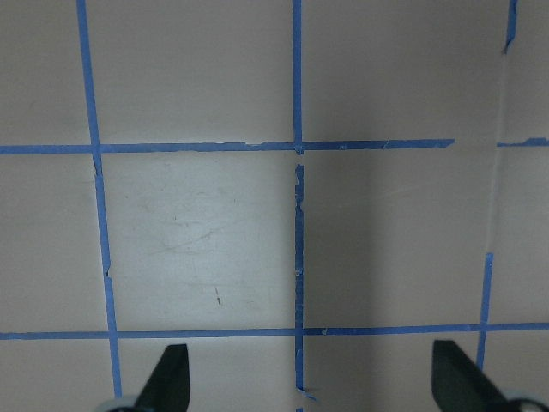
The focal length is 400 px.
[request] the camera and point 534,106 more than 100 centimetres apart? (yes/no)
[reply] No
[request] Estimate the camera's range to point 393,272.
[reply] 50.4 centimetres
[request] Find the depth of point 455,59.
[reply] 45.4 centimetres
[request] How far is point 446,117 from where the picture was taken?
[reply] 46.7 centimetres
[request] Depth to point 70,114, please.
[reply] 46.1 centimetres
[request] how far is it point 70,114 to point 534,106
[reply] 53.8 centimetres
